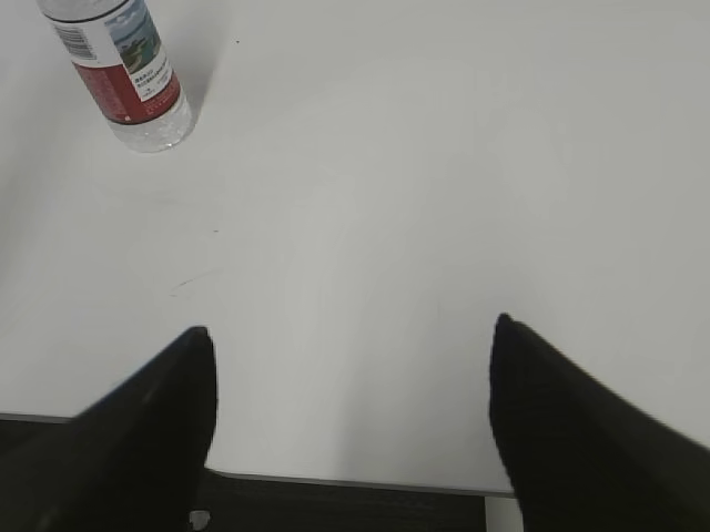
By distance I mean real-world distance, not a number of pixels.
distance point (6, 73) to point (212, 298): 14 inches
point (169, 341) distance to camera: 14 inches
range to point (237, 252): 16 inches
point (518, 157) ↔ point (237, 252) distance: 9 inches
